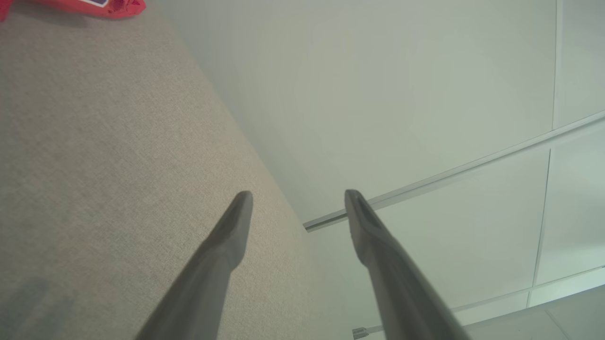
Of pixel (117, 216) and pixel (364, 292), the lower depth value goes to pixel (117, 216).
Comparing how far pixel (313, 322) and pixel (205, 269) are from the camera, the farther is pixel (313, 322).
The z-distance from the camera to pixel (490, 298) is 131.6 cm.
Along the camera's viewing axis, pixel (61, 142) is 15.1 cm out.
